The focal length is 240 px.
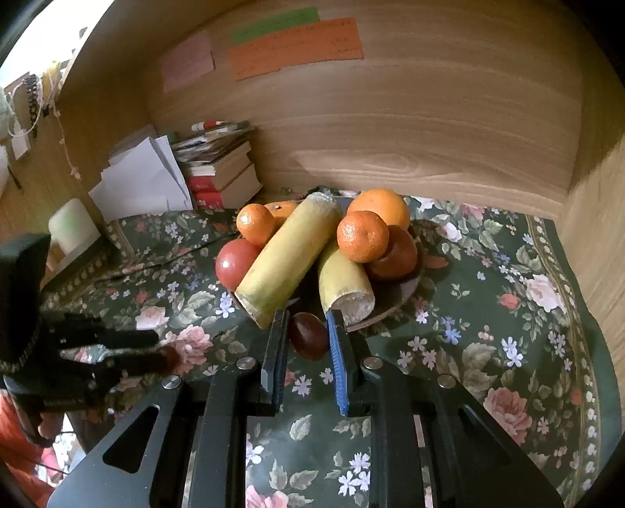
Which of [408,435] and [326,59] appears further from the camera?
[326,59]

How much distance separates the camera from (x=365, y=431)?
4.66 inches

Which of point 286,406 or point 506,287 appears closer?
point 286,406

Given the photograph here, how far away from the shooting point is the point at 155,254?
1.001ft

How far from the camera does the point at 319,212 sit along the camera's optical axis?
0.184m

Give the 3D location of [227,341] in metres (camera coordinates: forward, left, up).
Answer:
(0.192, 0.067, -0.071)

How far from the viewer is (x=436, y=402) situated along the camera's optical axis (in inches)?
2.20

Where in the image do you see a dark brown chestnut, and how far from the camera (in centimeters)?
(309, 340), 11.0 centimeters

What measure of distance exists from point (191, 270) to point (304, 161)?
0.755ft

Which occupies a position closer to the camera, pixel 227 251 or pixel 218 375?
pixel 218 375

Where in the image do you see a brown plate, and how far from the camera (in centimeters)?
[395,301], 17.2 centimeters

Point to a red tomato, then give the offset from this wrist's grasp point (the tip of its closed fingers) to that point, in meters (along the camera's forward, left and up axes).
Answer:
(233,266), offset (0.057, 0.058, 0.031)

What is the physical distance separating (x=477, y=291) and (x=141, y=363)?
0.286 meters

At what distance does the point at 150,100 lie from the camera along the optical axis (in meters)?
0.358

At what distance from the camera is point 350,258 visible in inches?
6.61

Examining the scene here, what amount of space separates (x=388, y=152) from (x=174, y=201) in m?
0.333

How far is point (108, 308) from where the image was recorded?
22.0cm

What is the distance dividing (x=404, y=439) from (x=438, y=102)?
1.053ft

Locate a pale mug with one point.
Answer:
[74, 227]

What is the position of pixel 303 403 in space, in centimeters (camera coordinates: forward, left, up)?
(14.0, 0.1, -9.6)

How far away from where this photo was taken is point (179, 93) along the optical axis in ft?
1.092
